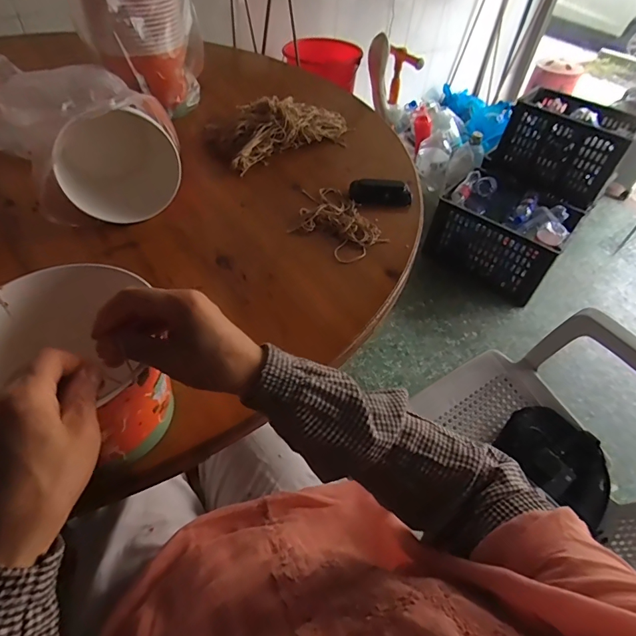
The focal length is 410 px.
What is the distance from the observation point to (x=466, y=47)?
2245 mm

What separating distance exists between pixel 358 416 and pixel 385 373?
1.122 meters

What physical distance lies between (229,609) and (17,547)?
19.4cm

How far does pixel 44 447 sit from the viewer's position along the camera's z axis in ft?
0.749

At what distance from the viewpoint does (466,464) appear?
0.334 m

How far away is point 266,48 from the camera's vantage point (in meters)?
1.463

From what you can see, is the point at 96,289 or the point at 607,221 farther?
the point at 607,221

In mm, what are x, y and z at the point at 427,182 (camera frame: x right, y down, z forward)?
(538, -665, 2026)

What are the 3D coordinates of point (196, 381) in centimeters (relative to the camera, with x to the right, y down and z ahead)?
(-8.9, 4.7, 30.3)

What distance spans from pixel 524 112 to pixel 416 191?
115.9 centimetres

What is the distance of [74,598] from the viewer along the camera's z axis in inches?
18.98

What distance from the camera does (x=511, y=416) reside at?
86.6 cm

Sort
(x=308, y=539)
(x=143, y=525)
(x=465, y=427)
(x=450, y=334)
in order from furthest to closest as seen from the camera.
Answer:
1. (x=450, y=334)
2. (x=465, y=427)
3. (x=143, y=525)
4. (x=308, y=539)

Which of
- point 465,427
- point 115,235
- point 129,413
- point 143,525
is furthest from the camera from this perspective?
point 465,427

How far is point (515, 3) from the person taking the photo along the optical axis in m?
2.102

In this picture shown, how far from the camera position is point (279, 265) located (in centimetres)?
59.9

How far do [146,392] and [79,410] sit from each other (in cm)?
9.1

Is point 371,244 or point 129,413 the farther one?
point 371,244

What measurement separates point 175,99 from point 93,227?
0.378 meters

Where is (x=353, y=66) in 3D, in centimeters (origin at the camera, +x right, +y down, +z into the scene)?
(13.3, -93.6, 153.6)

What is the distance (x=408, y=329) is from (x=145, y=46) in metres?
1.172

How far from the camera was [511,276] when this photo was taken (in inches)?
64.21

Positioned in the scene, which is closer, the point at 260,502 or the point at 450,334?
the point at 260,502
